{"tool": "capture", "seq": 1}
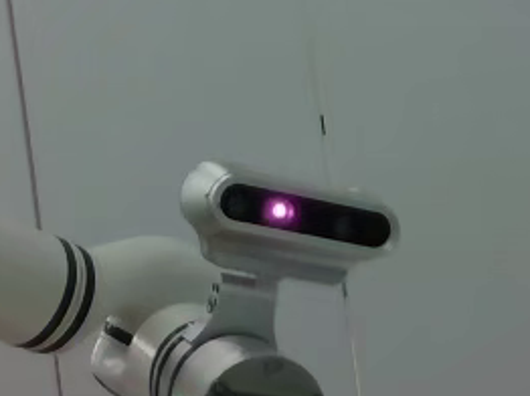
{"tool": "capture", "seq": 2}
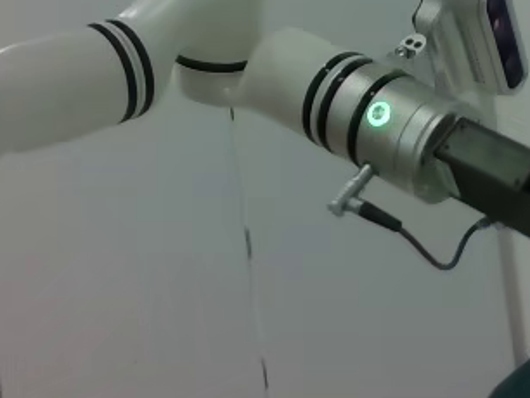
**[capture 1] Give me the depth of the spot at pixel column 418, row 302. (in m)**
1.50 m

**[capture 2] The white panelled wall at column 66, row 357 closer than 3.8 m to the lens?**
Yes

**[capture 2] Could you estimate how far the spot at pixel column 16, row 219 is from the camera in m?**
1.54 m

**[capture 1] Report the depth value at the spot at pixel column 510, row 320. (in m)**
1.49 m

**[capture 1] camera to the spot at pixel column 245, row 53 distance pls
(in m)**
1.51 m

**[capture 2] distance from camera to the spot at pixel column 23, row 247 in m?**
1.54 m

